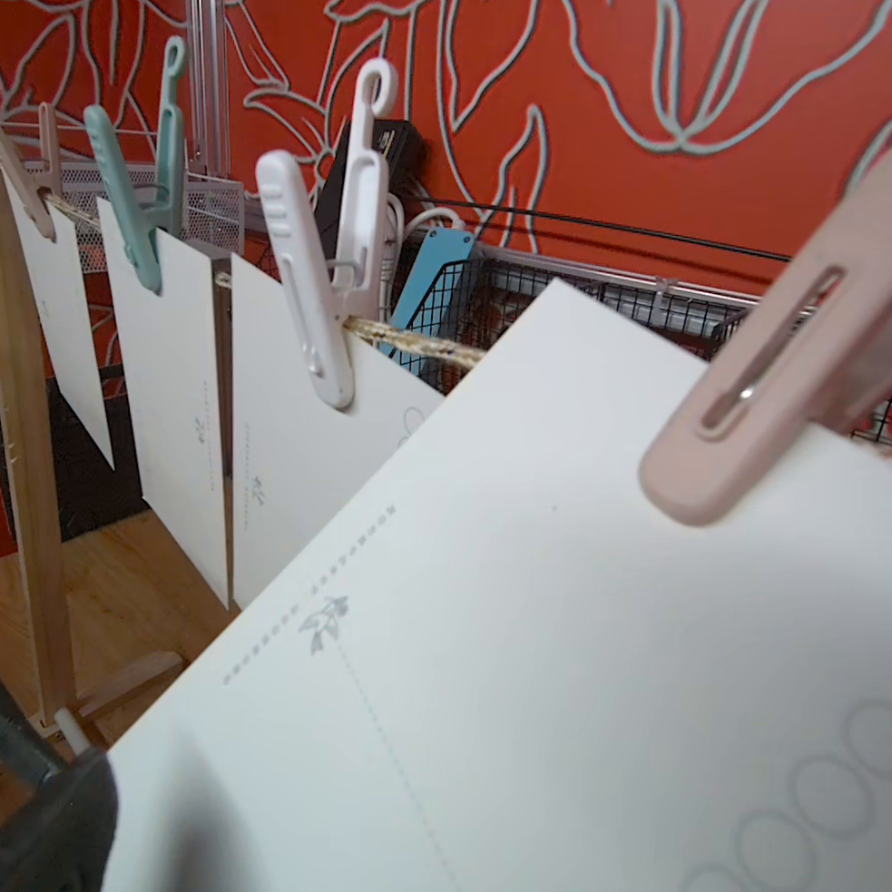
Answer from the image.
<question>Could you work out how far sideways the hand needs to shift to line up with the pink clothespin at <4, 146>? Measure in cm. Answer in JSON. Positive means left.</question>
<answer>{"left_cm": 19}</answer>
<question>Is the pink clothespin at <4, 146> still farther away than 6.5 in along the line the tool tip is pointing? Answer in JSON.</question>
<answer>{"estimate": true}</answer>
